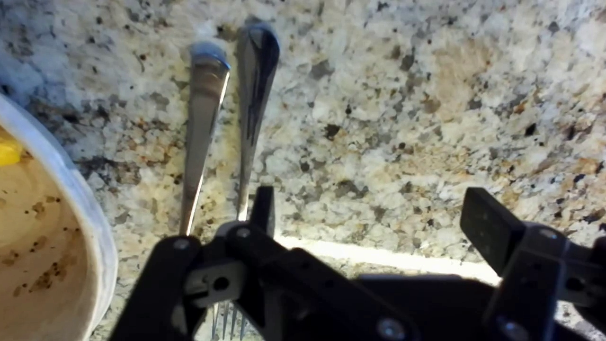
Query: What distance is the forks at (199, 118) from the camera at? I need it in meters.
Result: About 0.197 meters
Query: Quick one: the counter at (388, 109) nearer the lens than the top bowl at (96, 246)? (Y/N)
Result: N
Query: Where along the depth axis is the surface at (65, 105), counting from the camera? I need it in meters.
Result: About 0.189 meters
Query: Please determine whether the surface at (129, 128) is closer to the camera than the surface at (529, 205). (Y/N)
Result: Y
Query: Find the real distance, not the image one, between the forks at (199, 118) and the counter at (388, 109). I need it in meters.
Result: About 0.110 meters
Query: Check: the surface at (426, 155) nearer than 0.29 meters to camera? (Y/N)
Result: Y
